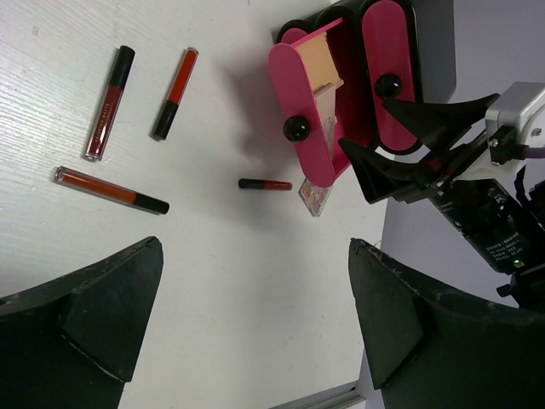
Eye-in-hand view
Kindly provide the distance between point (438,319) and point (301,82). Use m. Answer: 0.332
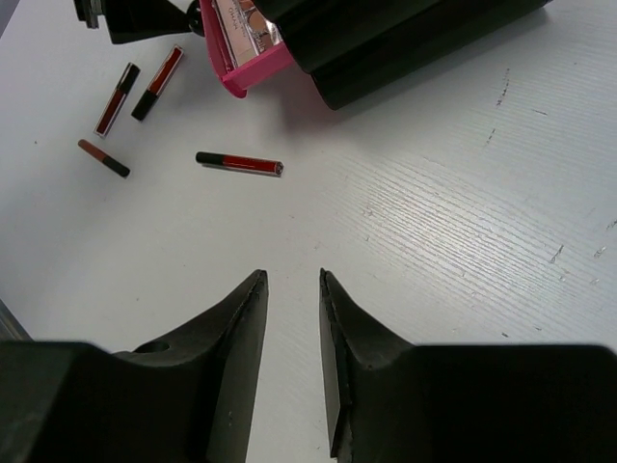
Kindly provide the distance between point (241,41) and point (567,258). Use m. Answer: 0.306
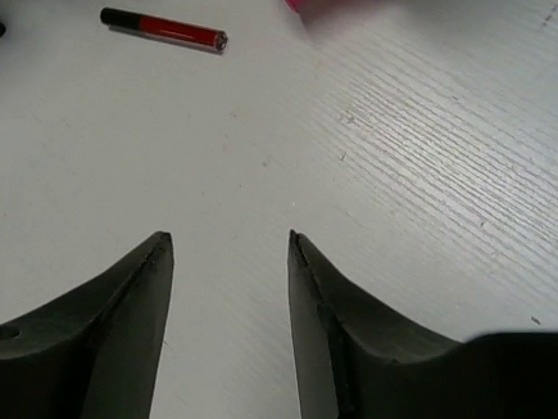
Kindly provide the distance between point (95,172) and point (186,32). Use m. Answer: 0.118
